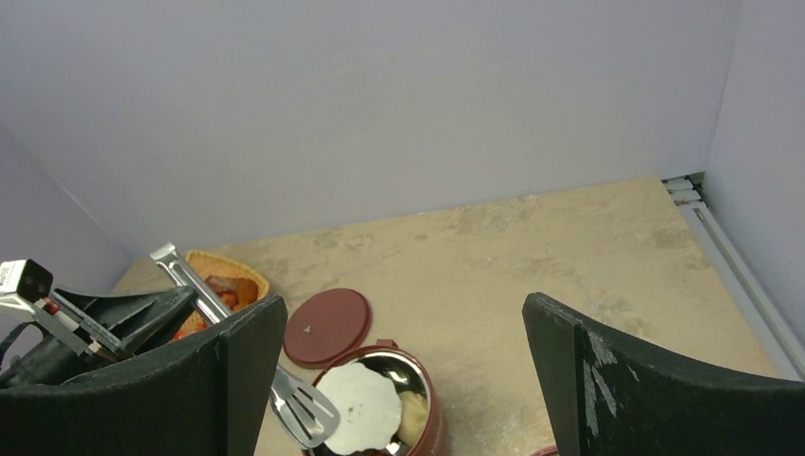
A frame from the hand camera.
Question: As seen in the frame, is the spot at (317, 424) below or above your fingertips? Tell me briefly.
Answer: In the frame, the spot at (317, 424) is below the fingertips.

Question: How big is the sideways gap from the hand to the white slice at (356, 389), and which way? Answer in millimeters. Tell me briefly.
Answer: Roughly 52mm to the left.

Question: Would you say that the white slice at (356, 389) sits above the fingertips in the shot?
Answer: No.

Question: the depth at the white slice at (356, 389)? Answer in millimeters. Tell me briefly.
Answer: Close to 434mm.

